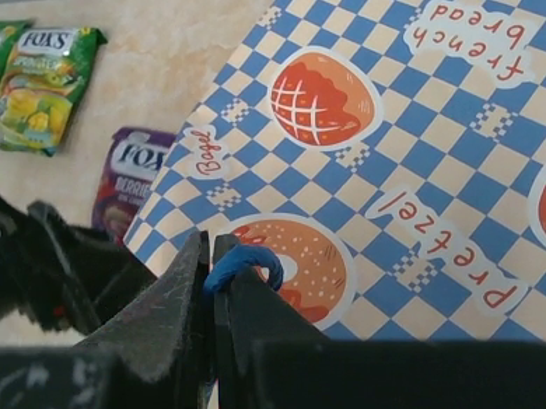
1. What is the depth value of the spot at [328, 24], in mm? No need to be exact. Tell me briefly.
I'd say 233 mm.
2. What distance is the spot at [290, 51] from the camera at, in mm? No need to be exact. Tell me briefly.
The depth is 237 mm.
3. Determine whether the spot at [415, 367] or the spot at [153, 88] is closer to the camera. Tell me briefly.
The spot at [415, 367] is closer.
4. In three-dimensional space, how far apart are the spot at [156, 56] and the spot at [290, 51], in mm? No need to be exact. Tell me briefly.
About 321 mm.
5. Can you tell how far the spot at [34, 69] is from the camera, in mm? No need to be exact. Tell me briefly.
About 568 mm from the camera.
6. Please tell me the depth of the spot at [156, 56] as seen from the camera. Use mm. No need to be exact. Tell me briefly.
That's 524 mm.
